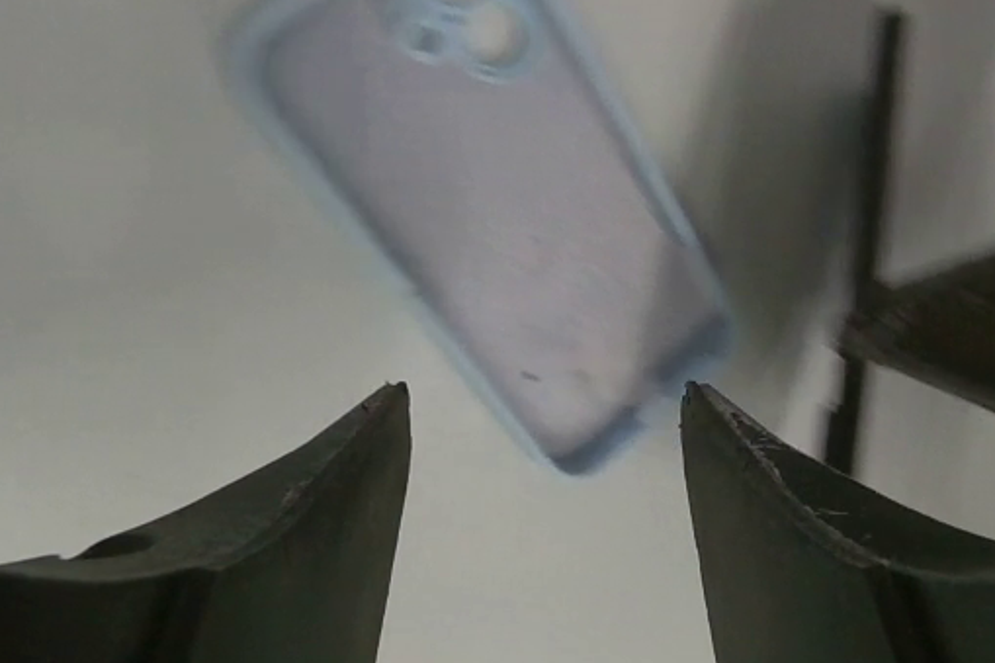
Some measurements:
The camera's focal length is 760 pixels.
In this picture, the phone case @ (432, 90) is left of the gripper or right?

Left.

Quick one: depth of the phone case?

Approximately 0.189 metres.

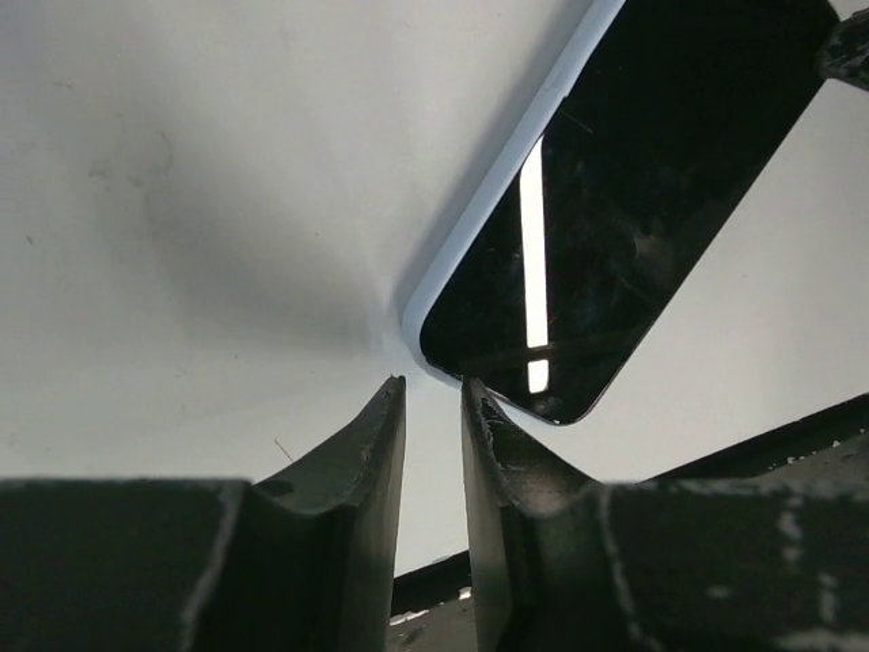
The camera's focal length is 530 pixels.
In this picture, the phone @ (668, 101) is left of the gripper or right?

Right.

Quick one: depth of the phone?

Approximately 0.152 metres.

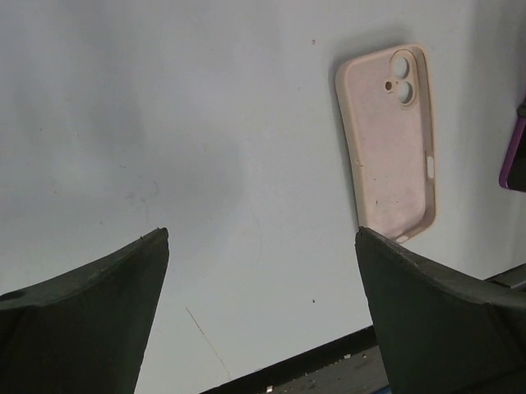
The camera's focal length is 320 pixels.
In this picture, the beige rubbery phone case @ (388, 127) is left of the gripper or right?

Right.

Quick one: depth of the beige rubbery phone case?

Approximately 0.241 metres.

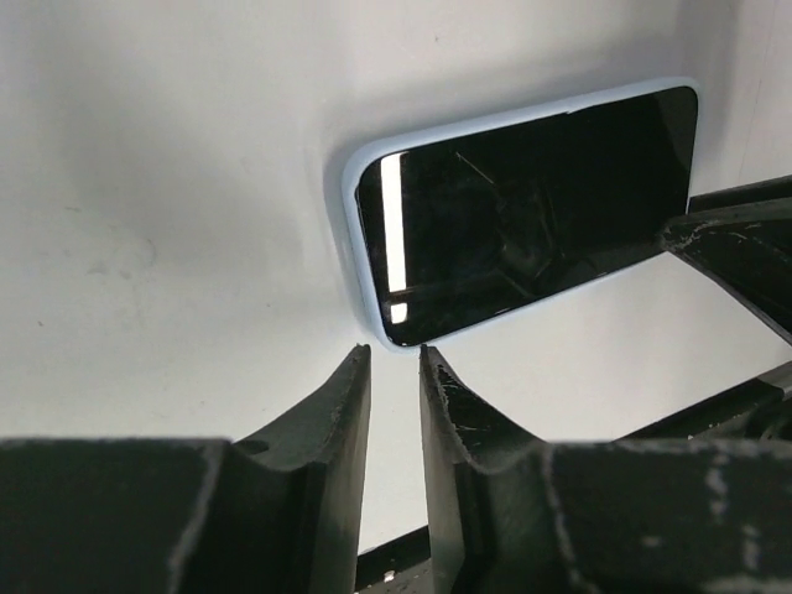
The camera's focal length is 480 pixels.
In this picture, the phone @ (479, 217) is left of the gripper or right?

Right.

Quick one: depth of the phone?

Approximately 0.168 metres.

